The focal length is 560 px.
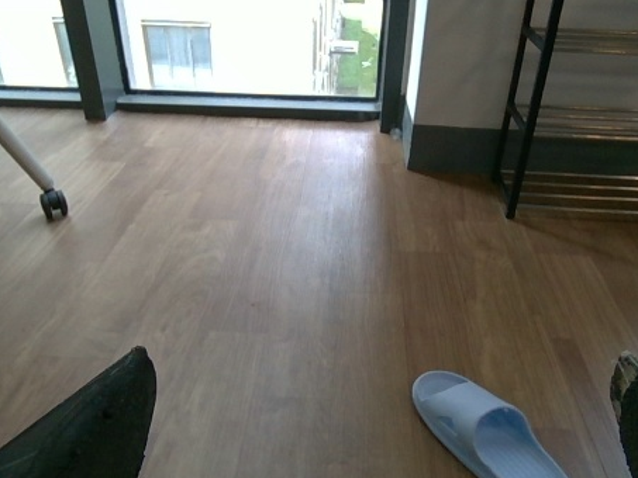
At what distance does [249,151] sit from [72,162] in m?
0.449

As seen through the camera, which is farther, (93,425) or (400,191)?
(400,191)

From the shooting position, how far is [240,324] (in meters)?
0.863

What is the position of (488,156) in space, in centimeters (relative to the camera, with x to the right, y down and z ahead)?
(41.1, -20.0, 136.0)

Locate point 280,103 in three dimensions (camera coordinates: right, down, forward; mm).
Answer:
(-119, -429, 1786)

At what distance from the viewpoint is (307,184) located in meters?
1.301

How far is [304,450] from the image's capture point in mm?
671

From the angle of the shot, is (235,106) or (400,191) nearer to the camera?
(400,191)

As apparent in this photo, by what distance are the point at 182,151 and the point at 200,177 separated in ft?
0.605

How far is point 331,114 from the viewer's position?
1.730 m

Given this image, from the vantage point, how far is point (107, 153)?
58.56 inches

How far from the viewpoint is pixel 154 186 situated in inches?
51.30

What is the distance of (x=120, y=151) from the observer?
1496 mm

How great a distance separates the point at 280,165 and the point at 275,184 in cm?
11.2

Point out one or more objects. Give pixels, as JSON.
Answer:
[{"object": "grey-skirted wall", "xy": [469, 31]}]

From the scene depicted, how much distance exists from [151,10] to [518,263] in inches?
58.44

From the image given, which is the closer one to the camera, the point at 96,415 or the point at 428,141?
the point at 96,415

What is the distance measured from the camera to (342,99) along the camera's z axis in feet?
5.951
